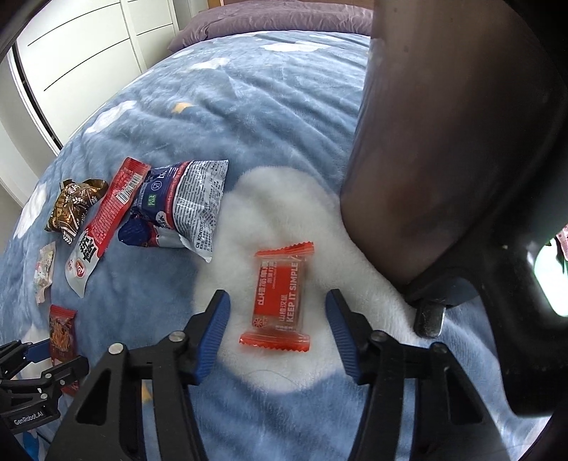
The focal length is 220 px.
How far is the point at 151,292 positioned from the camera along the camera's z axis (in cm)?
12.6

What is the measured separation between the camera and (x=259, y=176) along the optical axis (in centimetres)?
16.0

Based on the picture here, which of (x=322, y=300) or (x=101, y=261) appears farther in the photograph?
(x=101, y=261)

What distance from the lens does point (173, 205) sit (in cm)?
11.8

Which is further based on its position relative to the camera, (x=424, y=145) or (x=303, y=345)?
(x=303, y=345)

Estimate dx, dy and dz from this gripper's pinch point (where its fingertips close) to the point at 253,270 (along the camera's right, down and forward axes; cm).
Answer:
(-1.5, -1.7, 0.0)

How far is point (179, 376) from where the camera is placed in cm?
5.6

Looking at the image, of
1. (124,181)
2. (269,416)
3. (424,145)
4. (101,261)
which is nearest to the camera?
(424,145)

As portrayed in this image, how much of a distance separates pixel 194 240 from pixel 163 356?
0.242 ft

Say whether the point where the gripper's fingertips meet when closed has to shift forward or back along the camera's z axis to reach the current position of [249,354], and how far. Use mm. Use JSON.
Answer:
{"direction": "back", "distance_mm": 24}

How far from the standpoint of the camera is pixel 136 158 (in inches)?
7.71

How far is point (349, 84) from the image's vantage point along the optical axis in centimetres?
24.3

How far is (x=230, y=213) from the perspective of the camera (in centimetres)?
14.9

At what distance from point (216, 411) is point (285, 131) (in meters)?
0.22

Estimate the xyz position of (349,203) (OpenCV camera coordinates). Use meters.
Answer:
(0.046, -0.022, 0.133)

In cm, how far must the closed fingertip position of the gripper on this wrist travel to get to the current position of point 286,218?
5.1

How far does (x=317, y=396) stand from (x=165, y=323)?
9.9 centimetres

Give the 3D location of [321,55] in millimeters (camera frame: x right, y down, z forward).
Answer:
(92, -382, 334)

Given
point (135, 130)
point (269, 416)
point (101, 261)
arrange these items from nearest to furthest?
point (269, 416) → point (101, 261) → point (135, 130)

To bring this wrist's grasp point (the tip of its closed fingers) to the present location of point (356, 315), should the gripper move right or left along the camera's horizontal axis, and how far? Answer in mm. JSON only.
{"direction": "right", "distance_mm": 35}

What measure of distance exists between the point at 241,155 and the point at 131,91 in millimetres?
520

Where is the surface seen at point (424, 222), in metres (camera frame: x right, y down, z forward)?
(0.064, -0.007, 0.080)

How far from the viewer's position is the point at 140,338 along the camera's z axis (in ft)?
0.36

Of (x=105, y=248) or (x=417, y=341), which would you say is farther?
(x=105, y=248)

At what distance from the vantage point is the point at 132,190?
16.0 centimetres

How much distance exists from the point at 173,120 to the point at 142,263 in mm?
188

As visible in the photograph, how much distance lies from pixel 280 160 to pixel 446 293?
5.78 inches
